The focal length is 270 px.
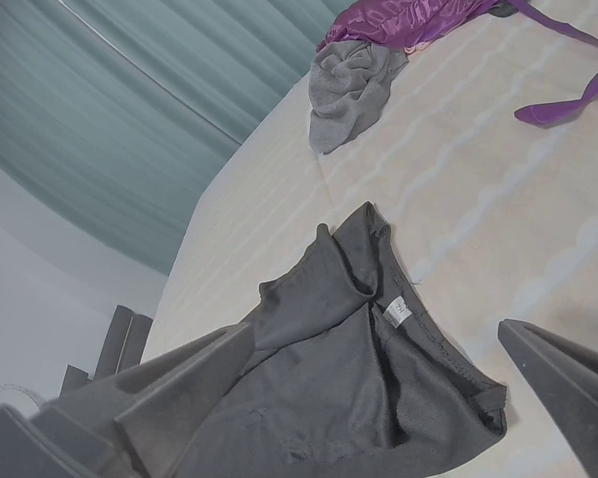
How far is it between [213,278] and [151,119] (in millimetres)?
1559

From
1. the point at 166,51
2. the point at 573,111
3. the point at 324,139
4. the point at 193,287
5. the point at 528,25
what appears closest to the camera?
the point at 573,111

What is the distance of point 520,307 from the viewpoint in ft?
0.411

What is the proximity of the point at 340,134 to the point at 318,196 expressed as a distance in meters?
0.106

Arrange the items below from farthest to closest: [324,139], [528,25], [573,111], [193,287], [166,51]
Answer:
[166,51] > [193,287] > [324,139] > [528,25] > [573,111]

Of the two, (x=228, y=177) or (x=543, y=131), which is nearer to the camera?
(x=543, y=131)

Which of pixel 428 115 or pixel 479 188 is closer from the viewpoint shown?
pixel 479 188

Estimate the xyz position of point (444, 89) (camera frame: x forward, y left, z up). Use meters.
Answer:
(0.268, -0.177, 0.187)

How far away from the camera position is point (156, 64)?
1396 millimetres

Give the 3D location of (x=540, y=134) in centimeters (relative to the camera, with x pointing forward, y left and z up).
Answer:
(14.5, -18.8, 7.9)

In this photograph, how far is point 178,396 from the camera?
0.066 meters

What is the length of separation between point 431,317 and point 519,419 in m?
0.090

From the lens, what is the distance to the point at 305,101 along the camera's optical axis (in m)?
0.799

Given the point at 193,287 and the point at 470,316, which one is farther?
the point at 193,287

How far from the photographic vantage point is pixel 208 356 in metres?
0.078

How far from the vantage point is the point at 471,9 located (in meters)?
0.267

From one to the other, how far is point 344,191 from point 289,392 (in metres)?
0.241

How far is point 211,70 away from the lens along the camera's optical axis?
4.695ft

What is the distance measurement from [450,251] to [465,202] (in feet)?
0.148

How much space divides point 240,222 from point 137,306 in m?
2.407

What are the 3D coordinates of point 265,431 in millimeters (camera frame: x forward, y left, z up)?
(253, 43, -195)

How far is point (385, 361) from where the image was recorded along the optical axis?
0.598ft

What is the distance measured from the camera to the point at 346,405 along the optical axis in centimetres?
19.1
